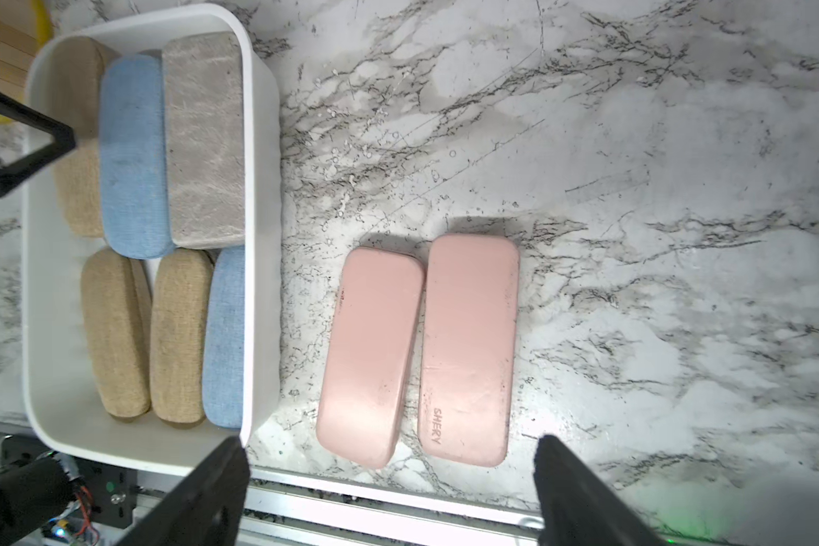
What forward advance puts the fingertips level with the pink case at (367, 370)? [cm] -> 15.8cm
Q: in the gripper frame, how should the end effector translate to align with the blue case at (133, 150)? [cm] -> left by 21.8cm, up by 3.6cm
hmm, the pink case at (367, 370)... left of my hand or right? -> left
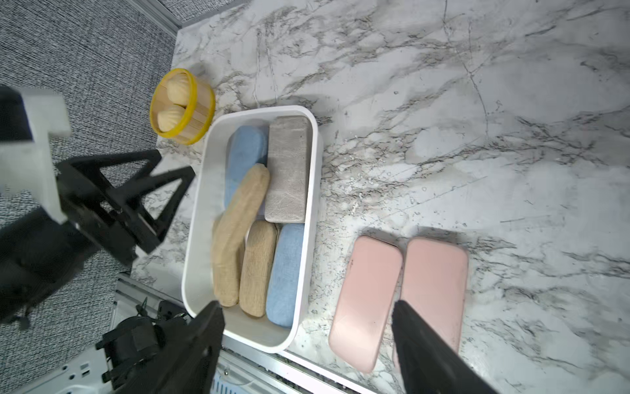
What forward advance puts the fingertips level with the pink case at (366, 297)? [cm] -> 15.4cm
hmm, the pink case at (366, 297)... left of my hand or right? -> right
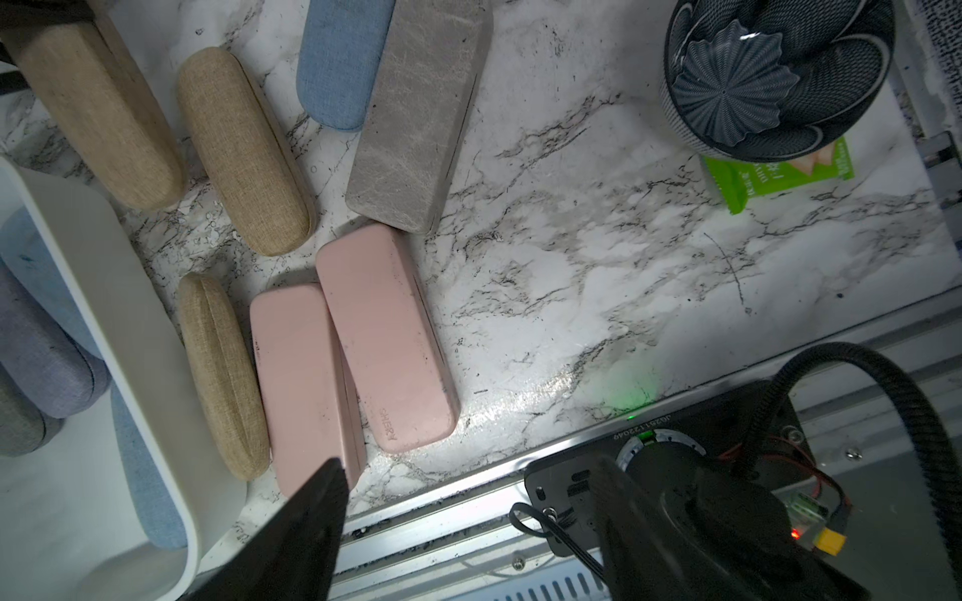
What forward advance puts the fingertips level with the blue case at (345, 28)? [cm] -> 23.6cm
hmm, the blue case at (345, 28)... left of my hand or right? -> left
